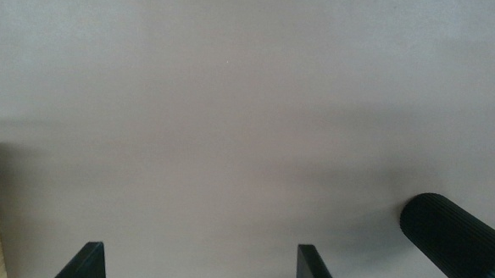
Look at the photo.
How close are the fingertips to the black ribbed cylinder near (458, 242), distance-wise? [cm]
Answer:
44.7
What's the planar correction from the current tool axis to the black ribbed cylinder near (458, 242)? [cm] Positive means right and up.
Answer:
[33.4, -12.6]
